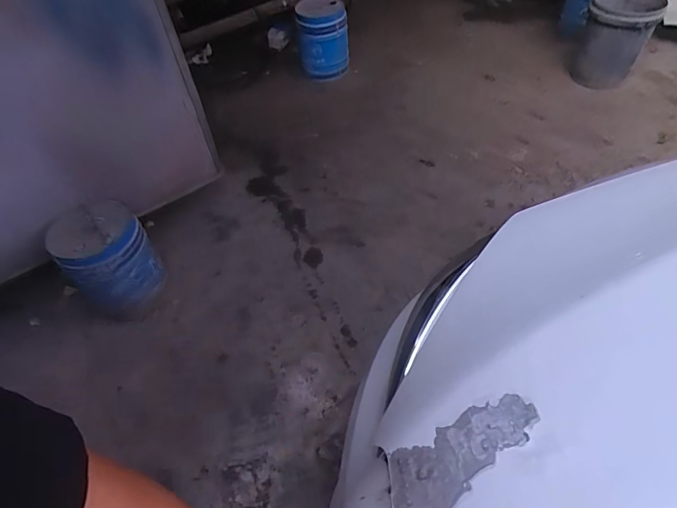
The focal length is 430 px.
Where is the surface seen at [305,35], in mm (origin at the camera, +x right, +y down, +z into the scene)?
(-159, -1039, 2049)

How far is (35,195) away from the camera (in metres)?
1.344

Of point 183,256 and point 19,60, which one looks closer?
point 19,60

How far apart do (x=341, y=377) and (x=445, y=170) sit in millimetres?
1016

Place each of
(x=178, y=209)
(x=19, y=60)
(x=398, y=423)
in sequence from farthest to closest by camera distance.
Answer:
(x=178, y=209) > (x=19, y=60) > (x=398, y=423)

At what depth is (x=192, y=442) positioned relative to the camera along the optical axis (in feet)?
4.146

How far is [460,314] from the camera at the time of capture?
544mm

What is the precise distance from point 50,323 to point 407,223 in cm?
136.9

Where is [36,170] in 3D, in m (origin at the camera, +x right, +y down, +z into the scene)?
(-0.925, -0.255, 1.316)

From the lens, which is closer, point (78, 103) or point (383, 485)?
point (383, 485)

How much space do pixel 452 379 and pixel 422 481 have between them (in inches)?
4.34

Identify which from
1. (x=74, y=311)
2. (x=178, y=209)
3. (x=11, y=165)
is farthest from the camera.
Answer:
(x=178, y=209)

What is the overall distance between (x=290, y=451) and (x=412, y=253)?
2.745 ft

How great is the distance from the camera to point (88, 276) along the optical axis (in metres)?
1.361

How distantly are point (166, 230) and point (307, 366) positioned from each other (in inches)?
33.36

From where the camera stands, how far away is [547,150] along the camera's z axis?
1962mm

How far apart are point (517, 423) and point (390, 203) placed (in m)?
1.430

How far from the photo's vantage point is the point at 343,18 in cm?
192.7

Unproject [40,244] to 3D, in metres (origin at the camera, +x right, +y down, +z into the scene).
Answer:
(-0.961, -0.030, 1.386)

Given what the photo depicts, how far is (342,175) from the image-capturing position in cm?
189.8

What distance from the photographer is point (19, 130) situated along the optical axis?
1.243m

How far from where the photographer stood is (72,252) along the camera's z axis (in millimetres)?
1320

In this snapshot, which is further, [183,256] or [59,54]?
[183,256]
